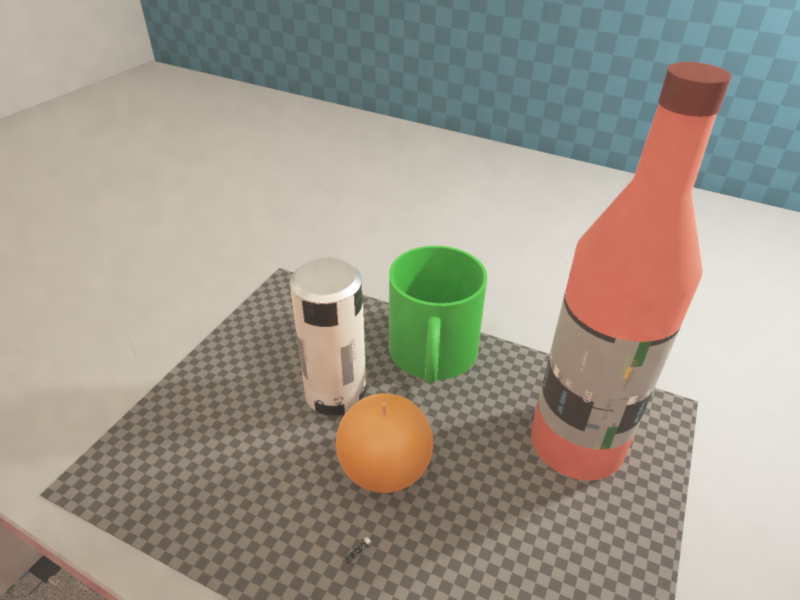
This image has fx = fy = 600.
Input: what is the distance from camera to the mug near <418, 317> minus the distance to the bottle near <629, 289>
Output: around 15.2 cm
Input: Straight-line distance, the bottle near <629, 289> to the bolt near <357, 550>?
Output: around 25.1 cm
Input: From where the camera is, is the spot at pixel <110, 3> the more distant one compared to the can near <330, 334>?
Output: yes
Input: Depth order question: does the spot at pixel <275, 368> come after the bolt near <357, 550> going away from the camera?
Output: yes
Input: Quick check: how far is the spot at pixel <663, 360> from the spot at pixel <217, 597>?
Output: around 33.3 cm
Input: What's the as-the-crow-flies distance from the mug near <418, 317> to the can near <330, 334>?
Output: around 8.7 cm
